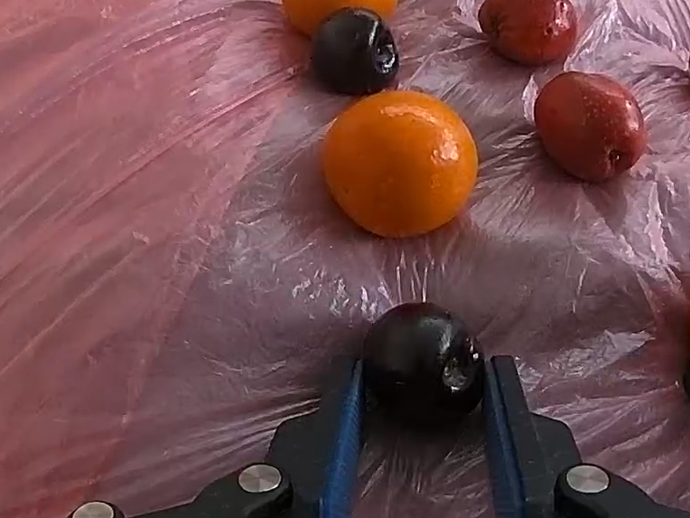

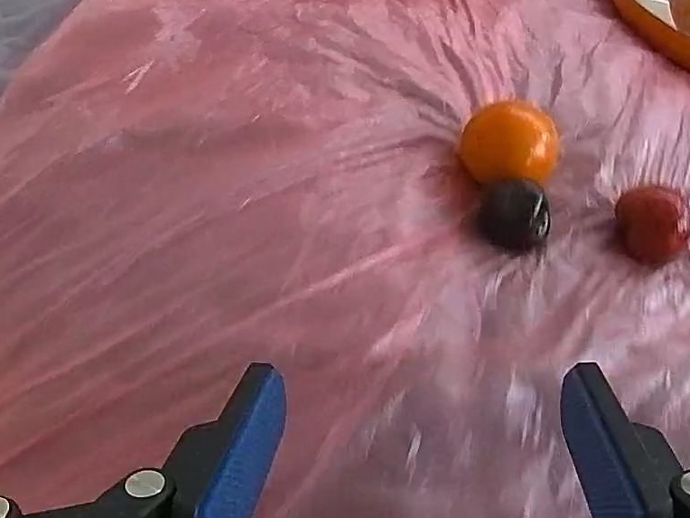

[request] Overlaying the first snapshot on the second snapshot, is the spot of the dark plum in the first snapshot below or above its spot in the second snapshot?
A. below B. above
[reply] A
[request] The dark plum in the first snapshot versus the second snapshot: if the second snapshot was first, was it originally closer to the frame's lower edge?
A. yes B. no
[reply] B
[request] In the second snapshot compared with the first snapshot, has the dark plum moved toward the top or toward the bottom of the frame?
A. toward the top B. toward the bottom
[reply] A
